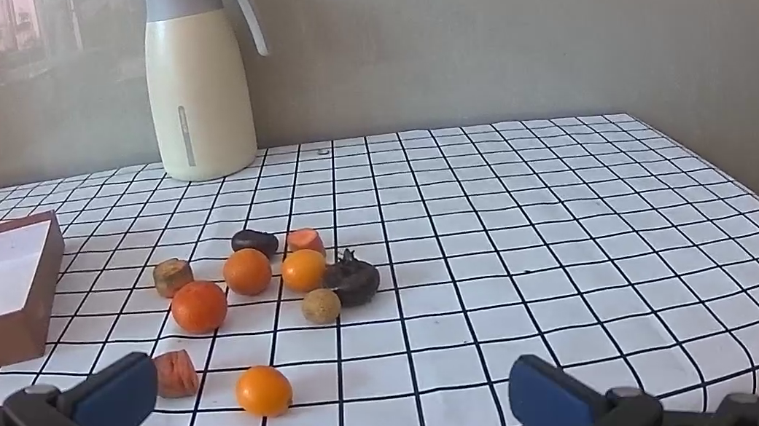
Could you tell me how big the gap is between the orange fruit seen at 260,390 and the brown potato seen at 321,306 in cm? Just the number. 7.5
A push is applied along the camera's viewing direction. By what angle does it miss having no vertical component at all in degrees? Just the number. 26
